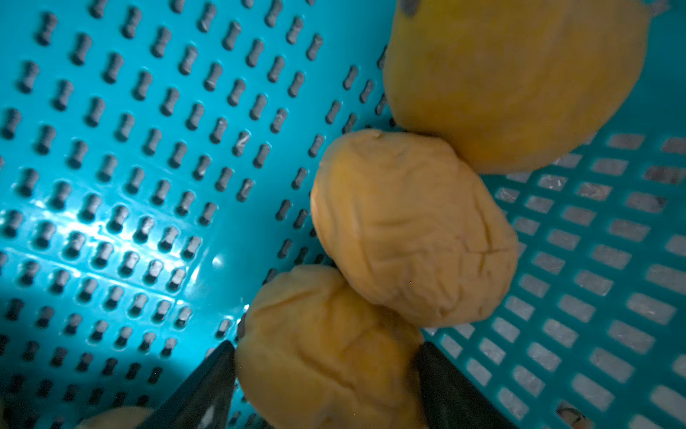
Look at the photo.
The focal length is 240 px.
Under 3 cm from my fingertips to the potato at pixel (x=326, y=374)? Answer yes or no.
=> Yes
